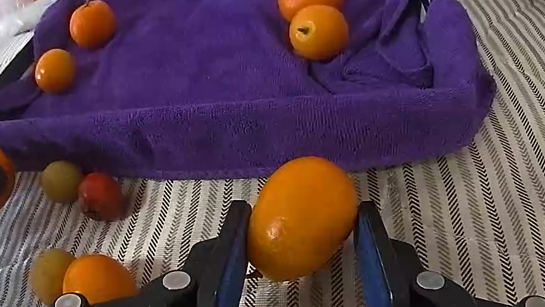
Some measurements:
Q: If you edit the photo so the small red fruit seen at (99, 192) and the large orange seen at (307, 205) trade places, would the small red fruit seen at (99, 192) then be on the right or left of the large orange seen at (307, 205)?
A: right
Q: Which half of the picture (left or right) would you mask so that the small red fruit seen at (99, 192) stays visible?
A: right
